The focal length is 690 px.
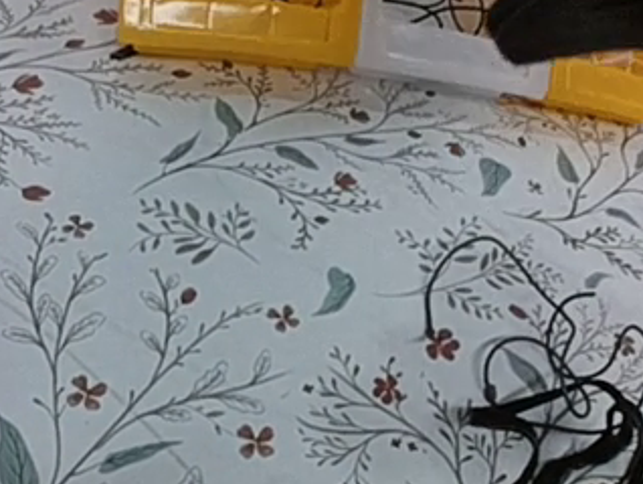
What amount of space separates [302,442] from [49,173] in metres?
0.159

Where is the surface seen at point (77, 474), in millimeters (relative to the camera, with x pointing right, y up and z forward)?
(-81, -77, 210)

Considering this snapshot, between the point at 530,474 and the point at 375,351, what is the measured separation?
7.9 cm

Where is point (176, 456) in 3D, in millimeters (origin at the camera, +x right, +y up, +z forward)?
(-49, -73, 224)

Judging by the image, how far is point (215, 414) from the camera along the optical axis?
23.9 centimetres

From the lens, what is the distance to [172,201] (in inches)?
11.60

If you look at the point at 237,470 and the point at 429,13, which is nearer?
the point at 237,470

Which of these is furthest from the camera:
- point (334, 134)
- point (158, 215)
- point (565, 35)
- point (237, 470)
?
point (334, 134)

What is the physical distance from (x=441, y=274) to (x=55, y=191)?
17.6 centimetres

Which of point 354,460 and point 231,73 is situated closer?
point 354,460

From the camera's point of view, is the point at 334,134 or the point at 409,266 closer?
the point at 409,266

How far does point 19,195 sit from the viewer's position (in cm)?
27.3

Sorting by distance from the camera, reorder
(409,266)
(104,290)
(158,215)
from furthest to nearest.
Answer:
(409,266), (158,215), (104,290)

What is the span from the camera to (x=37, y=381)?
0.225 meters

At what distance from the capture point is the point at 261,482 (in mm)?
227

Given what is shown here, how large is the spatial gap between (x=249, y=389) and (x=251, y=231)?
0.076m

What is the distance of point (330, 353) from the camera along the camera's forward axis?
0.268 m

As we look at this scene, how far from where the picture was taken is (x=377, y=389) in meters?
0.263

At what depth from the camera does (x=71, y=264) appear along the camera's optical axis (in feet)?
0.852

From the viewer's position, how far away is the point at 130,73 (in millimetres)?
341

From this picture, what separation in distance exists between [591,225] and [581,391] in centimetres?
11.6

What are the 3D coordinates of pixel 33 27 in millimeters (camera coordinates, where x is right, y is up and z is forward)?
(-157, 120, 346)

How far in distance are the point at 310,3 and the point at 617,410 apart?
0.272 m
